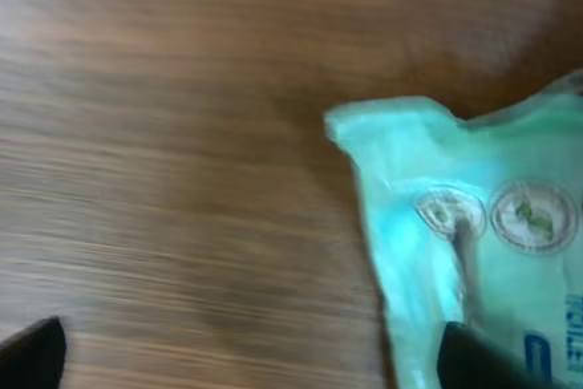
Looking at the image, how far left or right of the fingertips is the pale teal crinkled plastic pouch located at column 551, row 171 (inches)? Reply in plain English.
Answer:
The off-center distance of the pale teal crinkled plastic pouch located at column 551, row 171 from the gripper centerline is 2.7 inches to the right.
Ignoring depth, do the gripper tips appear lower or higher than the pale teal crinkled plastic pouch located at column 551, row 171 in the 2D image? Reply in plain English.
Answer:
In the 2D image, the gripper tips appear lower than the pale teal crinkled plastic pouch located at column 551, row 171.
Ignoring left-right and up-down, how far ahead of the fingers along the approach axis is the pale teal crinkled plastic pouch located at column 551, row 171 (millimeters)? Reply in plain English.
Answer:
Along the tool axis, the pale teal crinkled plastic pouch located at column 551, row 171 sits beyond the tool tip by 18 millimeters.
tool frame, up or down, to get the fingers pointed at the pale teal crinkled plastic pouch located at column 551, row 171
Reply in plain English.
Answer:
For pointing at the pale teal crinkled plastic pouch located at column 551, row 171, the required vertical shift in the gripper frame is up.
